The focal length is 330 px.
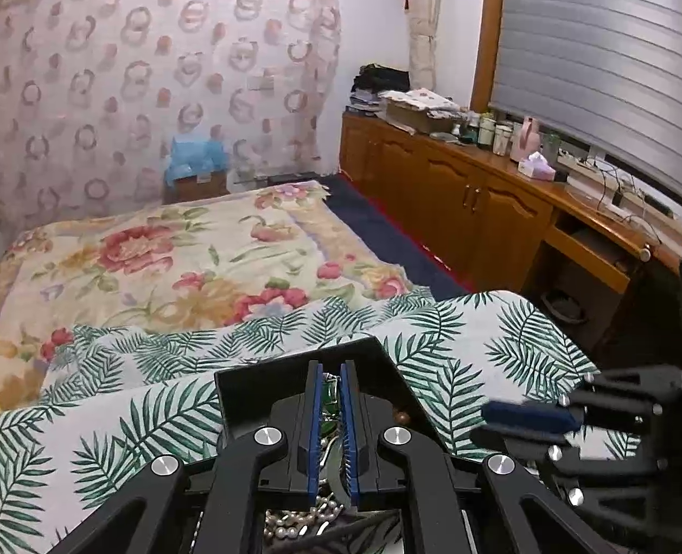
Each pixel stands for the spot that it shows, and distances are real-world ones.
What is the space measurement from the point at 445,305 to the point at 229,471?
1.196 feet

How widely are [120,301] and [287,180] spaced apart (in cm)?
148.9

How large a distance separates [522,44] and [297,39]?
4.276ft

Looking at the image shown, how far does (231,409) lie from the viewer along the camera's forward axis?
0.728 ft

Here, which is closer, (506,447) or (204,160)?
(506,447)

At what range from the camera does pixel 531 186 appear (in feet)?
3.683

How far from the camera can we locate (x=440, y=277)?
0.945 metres

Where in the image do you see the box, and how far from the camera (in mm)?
(246, 386), 226 mm

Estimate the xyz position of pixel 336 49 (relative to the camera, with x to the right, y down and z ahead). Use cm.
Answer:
(-2.1, -145.1, 177.1)

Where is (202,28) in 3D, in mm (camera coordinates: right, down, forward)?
(-751, -1390, 1351)

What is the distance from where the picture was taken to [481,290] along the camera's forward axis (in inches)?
58.22

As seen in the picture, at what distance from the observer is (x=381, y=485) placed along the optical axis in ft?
0.215

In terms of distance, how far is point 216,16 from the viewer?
4.407 feet

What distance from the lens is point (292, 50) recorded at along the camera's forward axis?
1.654 metres

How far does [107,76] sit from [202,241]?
127.5 cm

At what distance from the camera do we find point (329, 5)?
1.570 meters

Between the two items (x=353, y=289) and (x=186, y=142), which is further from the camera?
(x=186, y=142)

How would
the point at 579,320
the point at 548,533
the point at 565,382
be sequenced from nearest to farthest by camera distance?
the point at 548,533
the point at 565,382
the point at 579,320
